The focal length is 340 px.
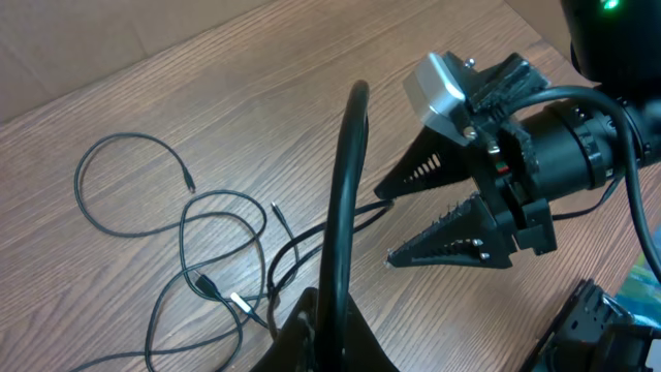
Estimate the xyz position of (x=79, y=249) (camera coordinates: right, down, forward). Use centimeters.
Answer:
(-32.7, 8.2, 43.0)

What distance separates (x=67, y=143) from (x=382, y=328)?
1.707 feet

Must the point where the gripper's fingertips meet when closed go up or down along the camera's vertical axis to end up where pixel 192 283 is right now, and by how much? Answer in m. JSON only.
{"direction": "down", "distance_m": 0.096}

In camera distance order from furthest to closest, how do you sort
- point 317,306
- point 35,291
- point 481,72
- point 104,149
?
1. point 104,149
2. point 35,291
3. point 481,72
4. point 317,306

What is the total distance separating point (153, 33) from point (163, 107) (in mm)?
119

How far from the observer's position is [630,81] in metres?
0.18

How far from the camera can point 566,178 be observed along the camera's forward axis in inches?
7.92

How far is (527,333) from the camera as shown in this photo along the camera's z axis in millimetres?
515

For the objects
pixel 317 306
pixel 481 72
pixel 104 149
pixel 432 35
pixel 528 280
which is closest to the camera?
pixel 317 306

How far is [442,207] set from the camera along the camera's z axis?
0.56m

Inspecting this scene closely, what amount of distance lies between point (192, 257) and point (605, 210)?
733 millimetres

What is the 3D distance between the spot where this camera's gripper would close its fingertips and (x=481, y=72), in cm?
15.1

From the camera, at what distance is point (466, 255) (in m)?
0.23

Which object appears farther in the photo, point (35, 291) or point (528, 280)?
point (528, 280)

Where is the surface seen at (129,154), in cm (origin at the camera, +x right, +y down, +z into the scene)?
(-29.4, -4.6, 48.6)

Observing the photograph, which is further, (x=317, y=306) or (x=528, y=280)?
(x=528, y=280)

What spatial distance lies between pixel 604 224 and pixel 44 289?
88.7 cm

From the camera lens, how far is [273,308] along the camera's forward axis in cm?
45.4

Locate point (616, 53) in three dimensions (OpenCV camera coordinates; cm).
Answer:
(15.1, -7.1, 17.6)

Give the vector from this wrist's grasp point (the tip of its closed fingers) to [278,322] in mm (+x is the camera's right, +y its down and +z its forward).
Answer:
(-71, 150, 354)

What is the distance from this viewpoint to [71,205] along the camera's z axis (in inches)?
17.60

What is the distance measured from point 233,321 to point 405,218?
0.970 feet

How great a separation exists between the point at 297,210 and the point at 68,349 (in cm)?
32.5

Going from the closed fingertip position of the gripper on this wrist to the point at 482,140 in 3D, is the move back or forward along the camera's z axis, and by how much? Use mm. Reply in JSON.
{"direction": "forward", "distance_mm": 89}

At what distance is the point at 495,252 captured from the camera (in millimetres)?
215

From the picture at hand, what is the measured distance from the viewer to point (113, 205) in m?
0.46

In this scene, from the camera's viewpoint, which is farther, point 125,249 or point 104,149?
point 104,149
